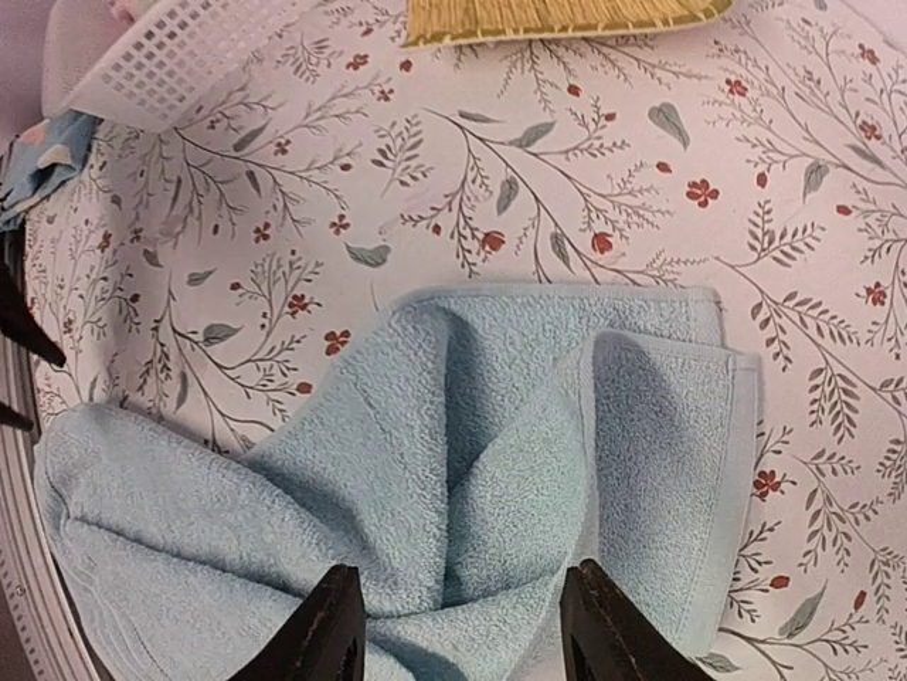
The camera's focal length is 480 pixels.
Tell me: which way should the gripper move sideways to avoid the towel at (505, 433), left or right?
Left
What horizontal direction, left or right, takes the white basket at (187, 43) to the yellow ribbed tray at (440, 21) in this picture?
Right
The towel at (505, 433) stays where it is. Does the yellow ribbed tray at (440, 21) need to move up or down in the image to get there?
Down
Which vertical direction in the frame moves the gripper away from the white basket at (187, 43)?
Down
